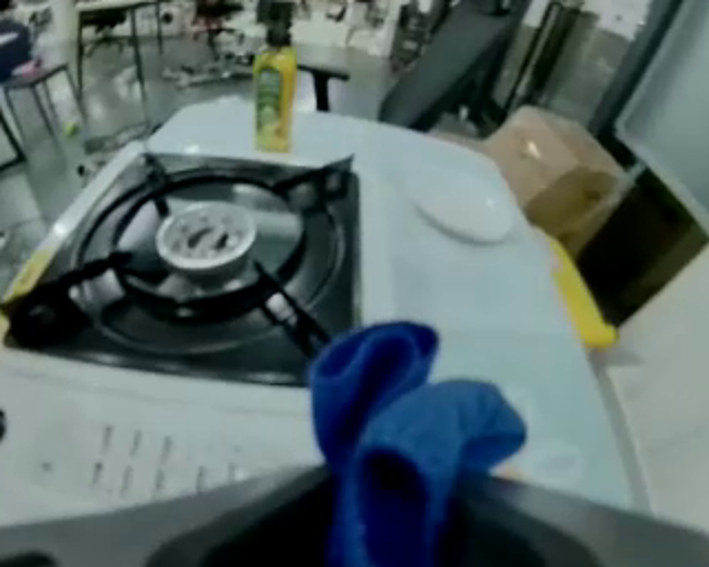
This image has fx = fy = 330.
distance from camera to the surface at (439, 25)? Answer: approximately 217.9 centimeters
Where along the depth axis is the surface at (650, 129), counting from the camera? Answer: approximately 101.1 centimeters
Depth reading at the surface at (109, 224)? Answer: approximately 21.7 centimeters
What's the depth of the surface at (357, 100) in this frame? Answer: approximately 274.0 centimeters
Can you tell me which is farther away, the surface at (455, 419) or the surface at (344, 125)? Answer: the surface at (344, 125)
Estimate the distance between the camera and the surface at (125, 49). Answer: approximately 314.1 centimeters
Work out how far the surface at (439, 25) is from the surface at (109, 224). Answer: approximately 288.8 centimeters
